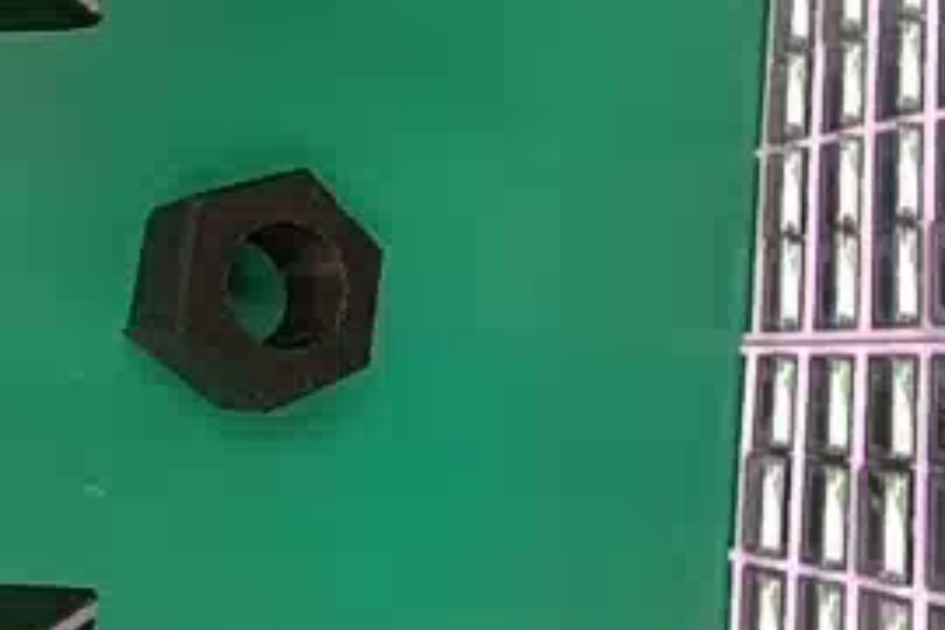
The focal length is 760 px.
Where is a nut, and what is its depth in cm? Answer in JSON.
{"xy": [190, 292], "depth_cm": 26.6}
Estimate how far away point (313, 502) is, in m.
0.354
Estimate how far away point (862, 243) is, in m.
0.559
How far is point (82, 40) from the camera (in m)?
0.291
